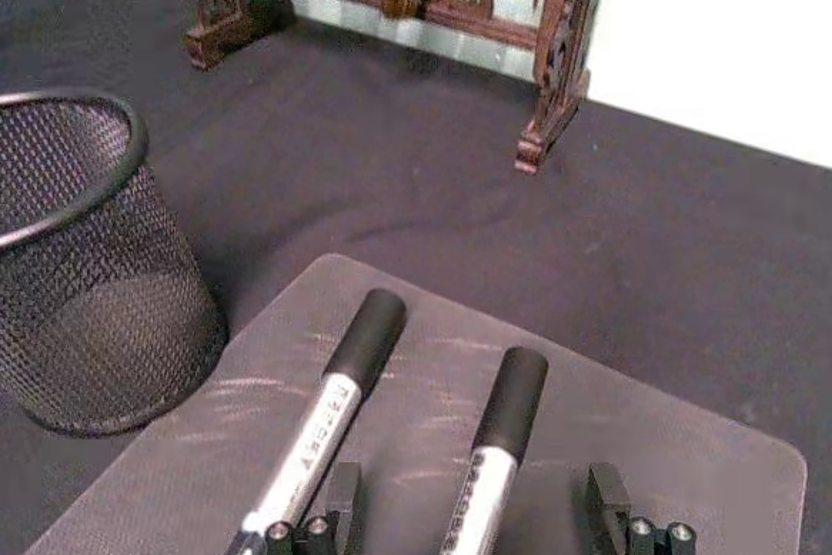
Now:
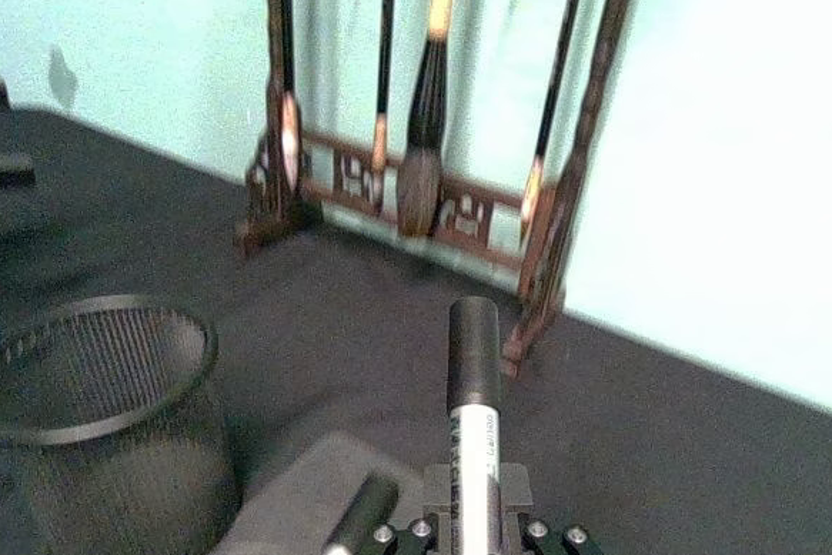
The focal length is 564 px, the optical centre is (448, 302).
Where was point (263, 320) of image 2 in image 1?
[234, 135]
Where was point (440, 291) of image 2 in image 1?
[440, 86]
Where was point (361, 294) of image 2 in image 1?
[347, 97]
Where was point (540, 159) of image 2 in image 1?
out of view
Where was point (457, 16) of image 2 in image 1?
out of view
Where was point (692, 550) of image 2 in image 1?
[749, 351]
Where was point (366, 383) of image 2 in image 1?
[359, 195]
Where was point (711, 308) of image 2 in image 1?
[774, 74]
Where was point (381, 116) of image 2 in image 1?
out of view
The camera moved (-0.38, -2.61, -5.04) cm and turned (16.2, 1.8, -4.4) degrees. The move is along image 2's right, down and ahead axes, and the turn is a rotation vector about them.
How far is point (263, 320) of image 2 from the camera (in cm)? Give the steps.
Match in image 1: (234, 135)
Lens distortion: small
With the camera's turn undone = (234, 135) rotated by (-16.2, -1.8, 4.4) degrees = (231, 282)
Disparity in y = 282 − 320 = -38 px
Pixels from centre = 282 − 302 = -20 px
Depth = (focal length × move down − pixels from centre × move ahead) ÷ disparity = (564 × (-2.61) − (-20) × (-5.04)) ÷ (-38) = (-1472.04 − 100.8) ÷ (-38) = -1572.84 ÷ (-38) = 41.4 cm
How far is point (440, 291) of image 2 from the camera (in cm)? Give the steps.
Match in image 1: (440, 86)
Lens distortion: small
With the camera's turn undone = (440, 86) rotated by (-16.2, -1.8, 4.4) degrees = (433, 254)
Disparity in y = 254 − 291 = -37 px
Pixels from centre = 254 − 302 = -48 px
Depth = (focal length × move down − pixels from centre × move ahead) ÷ disparity = (564 × (-2.61) − (-48) × (-5.04)) ÷ (-37) = (-1472.04 − 241.92) ÷ (-37) = -1713.96 ÷ (-37) = 46.3 cm
